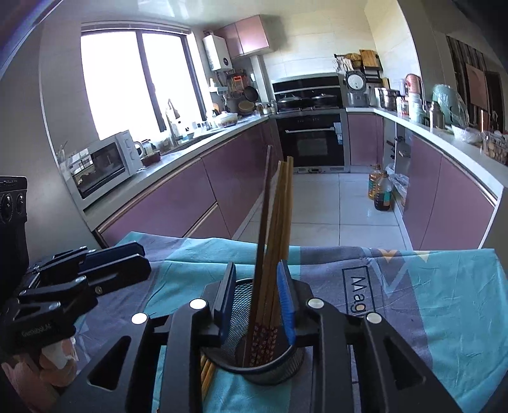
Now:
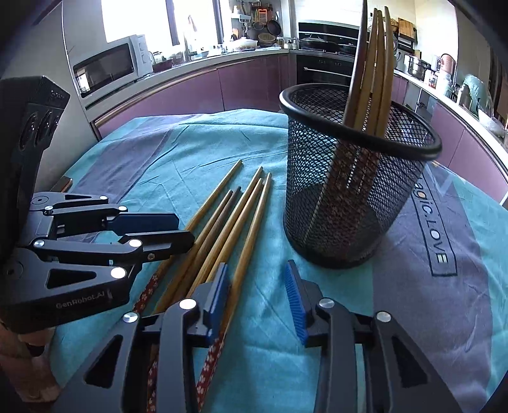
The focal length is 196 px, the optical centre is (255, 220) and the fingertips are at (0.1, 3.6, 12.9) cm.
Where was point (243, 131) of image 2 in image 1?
[211, 273]
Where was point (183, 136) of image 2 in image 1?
[168, 275]
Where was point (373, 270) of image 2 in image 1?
[292, 385]
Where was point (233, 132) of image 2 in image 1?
[204, 274]
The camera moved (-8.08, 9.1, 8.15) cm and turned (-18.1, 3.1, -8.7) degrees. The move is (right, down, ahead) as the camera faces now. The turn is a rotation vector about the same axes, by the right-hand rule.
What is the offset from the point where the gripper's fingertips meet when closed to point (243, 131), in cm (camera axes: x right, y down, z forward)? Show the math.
In image 1: (211, 273)
Lens distortion: too large to triangulate
Depth by eye ≈ 24.4 cm
Right of the camera ≈ -1.6 cm
Down from the camera ≈ -12.0 cm
From the fingertips = (right, down, depth) - fingertips = (-1.6, -12.0, 24.4) - (0.1, 3.6, 12.9) = (-1.7, -15.6, 11.5) cm
Between the fingers? no
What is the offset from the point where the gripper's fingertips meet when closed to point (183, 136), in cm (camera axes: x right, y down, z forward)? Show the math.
In image 1: (168, 275)
Lens distortion: too large to triangulate
Depth by eye ≈ 25.6 cm
Right of the camera ≈ -10.6 cm
Down from the camera ≈ -12.4 cm
From the fingertips = (right, down, depth) - fingertips = (-10.6, -12.4, 25.6) - (0.1, 3.6, 12.9) = (-10.7, -16.0, 12.7) cm
Between the fingers? no
